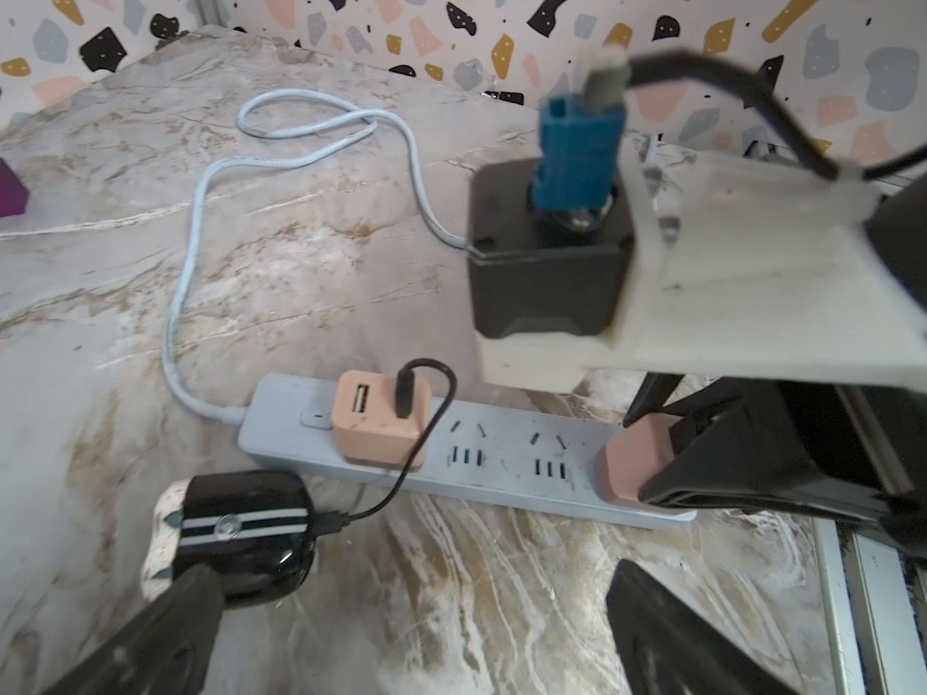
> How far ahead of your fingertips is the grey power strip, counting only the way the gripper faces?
Around 3.7 inches forward.
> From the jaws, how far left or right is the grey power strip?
Estimate: 1.9 inches to the right.
